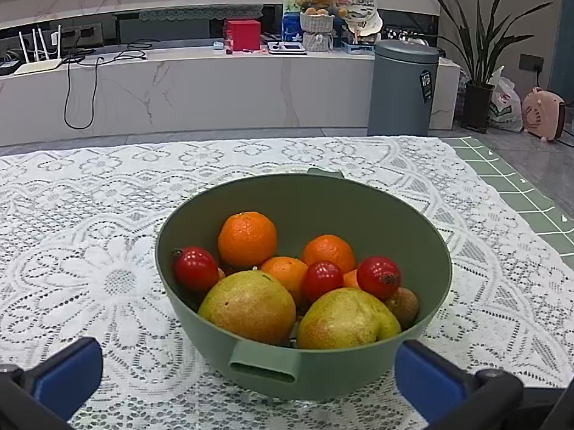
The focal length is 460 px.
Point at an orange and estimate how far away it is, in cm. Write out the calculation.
Location: (248, 238)
Edge pixels: (217, 239), (276, 239)
Size in pixels = 276 - 217 = 59 px
Physical size ≈ 4.6 cm
Distance from the camera = focal length · physical size / size in pixels = 460 · 4.6 / 59 = 35.9 cm
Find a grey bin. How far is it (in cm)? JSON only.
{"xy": [404, 73], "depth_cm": 153.3}
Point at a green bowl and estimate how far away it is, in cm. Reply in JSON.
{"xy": [306, 205], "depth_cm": 38.8}
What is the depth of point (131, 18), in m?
1.836
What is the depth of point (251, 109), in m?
1.810
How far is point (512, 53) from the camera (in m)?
1.969
